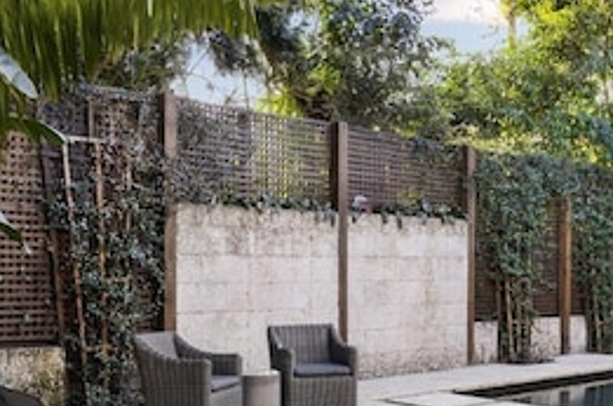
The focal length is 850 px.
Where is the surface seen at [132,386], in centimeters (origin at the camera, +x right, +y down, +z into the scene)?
(-169, 179, 818)

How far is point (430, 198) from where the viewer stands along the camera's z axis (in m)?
11.5

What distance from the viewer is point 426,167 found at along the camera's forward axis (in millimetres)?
11507

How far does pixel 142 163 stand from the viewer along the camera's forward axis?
8586 mm

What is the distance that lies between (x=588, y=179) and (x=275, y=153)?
5.97 meters

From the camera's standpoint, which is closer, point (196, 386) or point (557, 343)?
point (196, 386)

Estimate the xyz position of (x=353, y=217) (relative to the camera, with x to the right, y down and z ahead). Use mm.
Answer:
(595, 192, 10554)

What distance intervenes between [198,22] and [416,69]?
369 inches

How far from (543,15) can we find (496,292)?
6.45 metres

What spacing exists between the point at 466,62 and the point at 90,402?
11.1 m

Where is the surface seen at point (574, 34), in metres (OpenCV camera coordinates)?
(4.90, -3.05, 15.59)

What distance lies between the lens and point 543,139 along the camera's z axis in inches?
596

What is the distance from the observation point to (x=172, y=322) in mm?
8660

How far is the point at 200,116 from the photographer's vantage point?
9.20 metres

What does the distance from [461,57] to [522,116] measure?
6.65ft

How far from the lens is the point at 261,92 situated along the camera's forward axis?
1569 cm

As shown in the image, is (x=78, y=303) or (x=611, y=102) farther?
(x=611, y=102)

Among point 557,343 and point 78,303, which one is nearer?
point 78,303

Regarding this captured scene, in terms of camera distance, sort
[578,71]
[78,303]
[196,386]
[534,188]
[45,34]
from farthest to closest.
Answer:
[578,71], [534,188], [78,303], [196,386], [45,34]

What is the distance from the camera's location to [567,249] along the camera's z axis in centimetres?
1302

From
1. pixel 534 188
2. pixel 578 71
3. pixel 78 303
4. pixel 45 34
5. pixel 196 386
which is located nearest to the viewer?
pixel 45 34

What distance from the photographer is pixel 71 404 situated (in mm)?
7964

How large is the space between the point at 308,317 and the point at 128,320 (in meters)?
2.53
